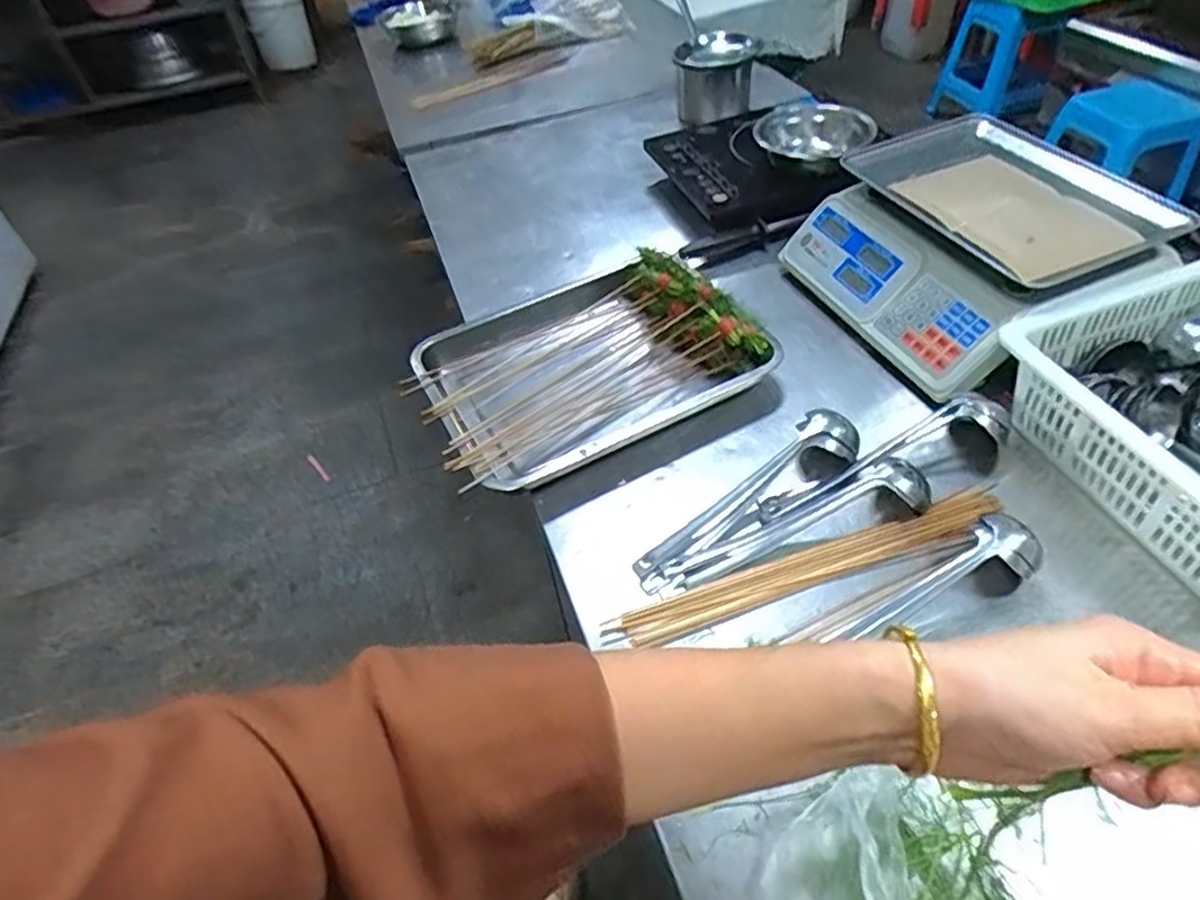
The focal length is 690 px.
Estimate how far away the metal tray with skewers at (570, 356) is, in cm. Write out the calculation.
Edge pixels: (443, 465), (757, 322)
Physical size ~ 42.4 cm
Size in pixels = sqrt((757 - 443)**2 + (465 - 322)**2) = 345 px
Distance from the camera = focal length * physical size / size in pixels = 690 * 42.4 / 345 = 84.8 cm
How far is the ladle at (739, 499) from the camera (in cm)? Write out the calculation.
Edge pixels: (632, 566), (858, 432)
Physical size ~ 27.2 cm
Size in pixels = sqrt((858 - 632)**2 + (566 - 432)**2) = 263 px
Distance from the camera = focal length * physical size / size in pixels = 690 * 27.2 / 263 = 71.4 cm
